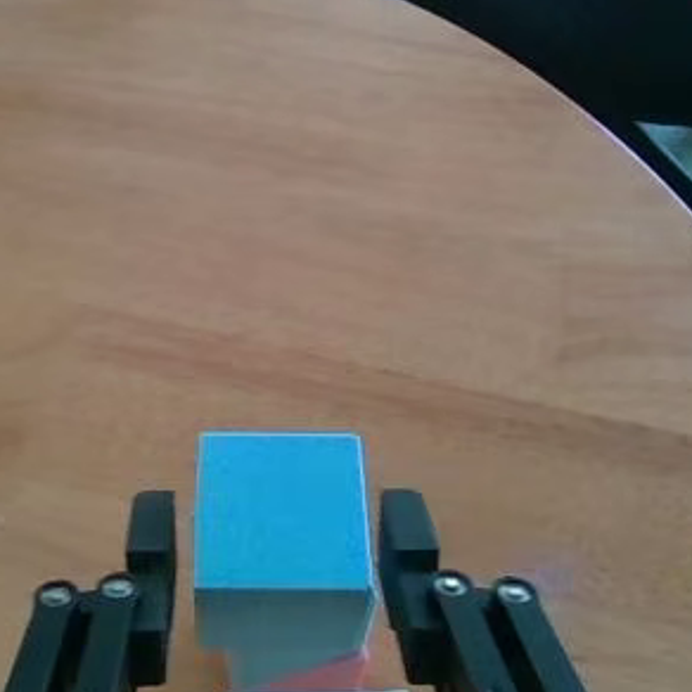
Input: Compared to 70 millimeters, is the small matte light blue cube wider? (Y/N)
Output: N.
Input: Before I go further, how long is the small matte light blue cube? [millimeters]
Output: 48 millimeters.
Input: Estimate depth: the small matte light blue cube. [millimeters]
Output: 162 millimeters.
